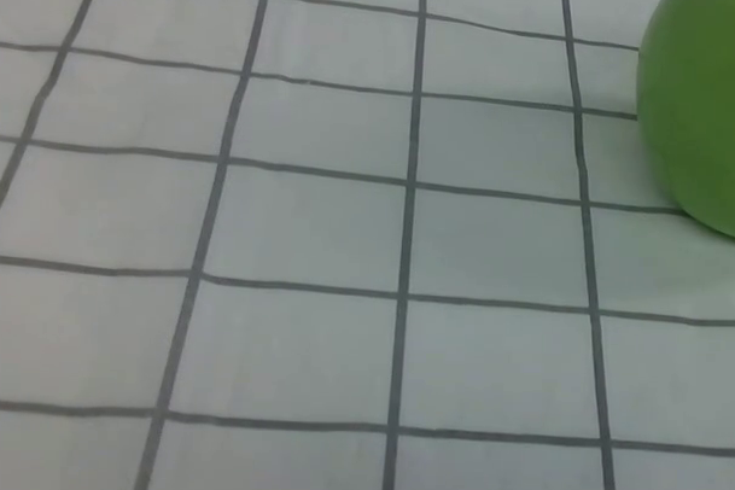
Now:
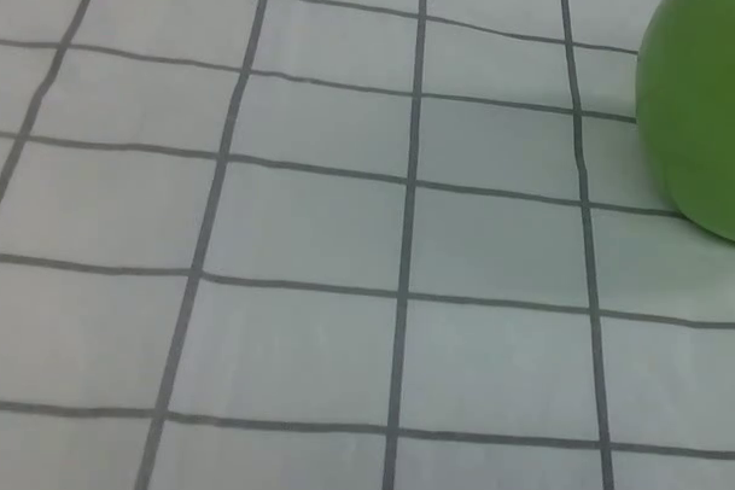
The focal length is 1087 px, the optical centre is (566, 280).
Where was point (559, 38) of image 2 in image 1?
[560, 34]
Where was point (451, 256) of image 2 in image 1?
[452, 257]
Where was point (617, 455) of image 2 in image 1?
[618, 453]
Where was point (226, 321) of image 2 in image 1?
[227, 322]
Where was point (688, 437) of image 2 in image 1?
[689, 435]
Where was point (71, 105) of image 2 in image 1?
[72, 109]
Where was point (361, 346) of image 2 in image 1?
[361, 346]
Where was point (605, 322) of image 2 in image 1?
[605, 322]
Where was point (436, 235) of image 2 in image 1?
[436, 235]
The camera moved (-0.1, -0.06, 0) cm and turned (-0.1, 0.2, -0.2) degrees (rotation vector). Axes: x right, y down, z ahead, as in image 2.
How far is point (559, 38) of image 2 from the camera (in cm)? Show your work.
Same point in image 1: (560, 34)
Lens distortion: small
Without the rotation = (560, 34) rotated by (0.1, -0.2, 0.2) degrees = (557, 32)
Shift in y = 32 - 38 = -6 px, too small to triangulate
Depth ~ 34.6 cm
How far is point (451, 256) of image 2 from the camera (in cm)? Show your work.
Same point in image 1: (452, 257)
Lens distortion: small
Without the rotation = (452, 257) rotated by (0.1, -0.2, 0.2) degrees = (448, 255)
Shift in x = 448 - 451 = -3 px, too small to triangulate
Depth ~ 27.0 cm
